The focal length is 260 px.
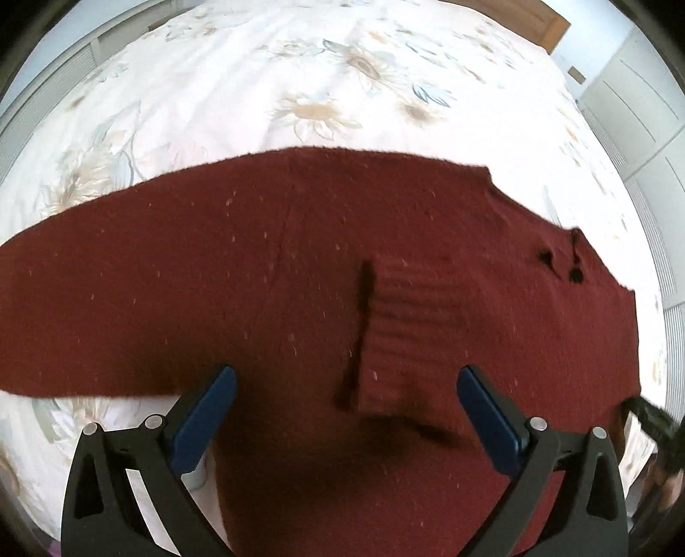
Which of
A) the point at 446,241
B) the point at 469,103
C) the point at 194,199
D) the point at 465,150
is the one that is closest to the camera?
the point at 194,199

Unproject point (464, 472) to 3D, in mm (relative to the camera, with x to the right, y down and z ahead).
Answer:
(81, 126, 136)

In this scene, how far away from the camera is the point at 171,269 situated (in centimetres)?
13.8

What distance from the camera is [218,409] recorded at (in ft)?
0.297

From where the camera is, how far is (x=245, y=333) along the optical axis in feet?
0.453

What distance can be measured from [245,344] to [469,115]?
0.371 m

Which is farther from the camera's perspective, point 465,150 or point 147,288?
point 465,150

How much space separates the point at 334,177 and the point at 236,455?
0.630ft

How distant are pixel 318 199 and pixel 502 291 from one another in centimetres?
15.2

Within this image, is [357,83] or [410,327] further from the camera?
[357,83]

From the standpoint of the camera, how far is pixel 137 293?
0.129 metres

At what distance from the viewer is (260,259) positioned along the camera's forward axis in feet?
0.493

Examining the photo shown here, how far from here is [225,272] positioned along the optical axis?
0.144 meters

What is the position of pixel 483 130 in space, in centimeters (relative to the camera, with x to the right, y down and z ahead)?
(17.8, -20.7, 26.4)

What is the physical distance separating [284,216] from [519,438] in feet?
0.546

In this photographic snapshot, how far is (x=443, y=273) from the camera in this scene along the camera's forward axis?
16.7 centimetres

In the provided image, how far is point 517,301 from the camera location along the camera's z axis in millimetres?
179

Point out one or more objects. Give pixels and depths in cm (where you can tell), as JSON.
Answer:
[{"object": "wooden headboard", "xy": [552, 25]}, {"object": "ribbed cuff", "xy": [407, 309], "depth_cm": 15.7}, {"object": "dark red knitted sweater", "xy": [256, 266], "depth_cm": 14.9}]
